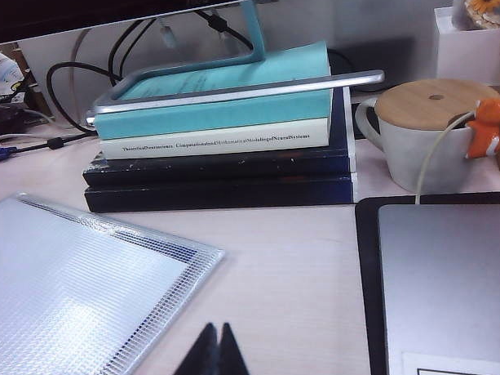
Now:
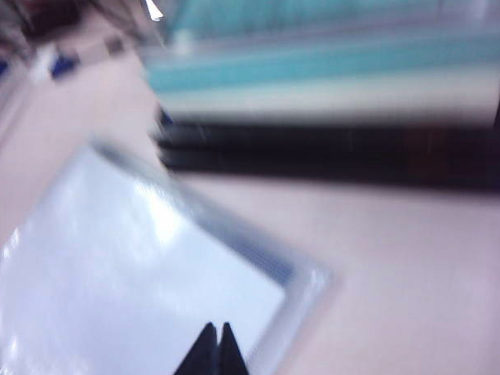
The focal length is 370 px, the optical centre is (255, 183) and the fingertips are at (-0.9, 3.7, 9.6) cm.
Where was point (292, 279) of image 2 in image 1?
[195, 258]
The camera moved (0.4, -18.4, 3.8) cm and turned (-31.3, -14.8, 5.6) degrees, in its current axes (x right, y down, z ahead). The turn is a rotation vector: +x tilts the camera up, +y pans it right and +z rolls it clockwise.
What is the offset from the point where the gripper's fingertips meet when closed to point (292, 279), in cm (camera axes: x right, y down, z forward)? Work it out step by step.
Match in image 1: (195, 258)
Lens distortion: small
Corrected for the turn = (195, 258) rotated by (31.3, 14.8, -5.6) degrees = (291, 50)
Parallax in y = 50 − 279 = -229 px
Pixels from centre = 50 − 183 = -133 px
Depth = (focal length × move down − pixels from centre × move ahead) / parallax = (370 × (-18.4) − (-133) × 3.8) / (-229) = (-6808 − (-505.4)) / (-229) = -6302.6 / (-229) = 27.5 cm
Right of the camera = (x − centre x) × depth / focal length = (292 − 255) × 27.5 / 370 = 2.8 cm
Down from the camera = (y − centre y) × depth / focal length = (279 − 183) × 27.5 / 370 = 7.1 cm
Offset = (right, down, depth) − fingertips = (2.8, 7.1, 27.5) − (-0.9, 3.7, 9.6) = (3.7, 3.4, 17.9) cm
Between the fingers? no
